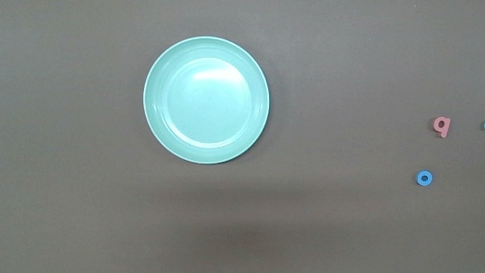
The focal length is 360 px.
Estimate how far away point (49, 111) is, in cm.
59.3
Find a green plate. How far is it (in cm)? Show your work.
Location: (206, 95)
Edges: (206, 36), (206, 163)
Size in pixels = 163 - 36 = 127 px
True size ≈ 19.7 cm
Depth = focal length * true size / size in pixels = 360 * 19.7 / 127 = 55.8 cm
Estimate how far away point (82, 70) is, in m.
0.584
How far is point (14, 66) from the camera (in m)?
0.584
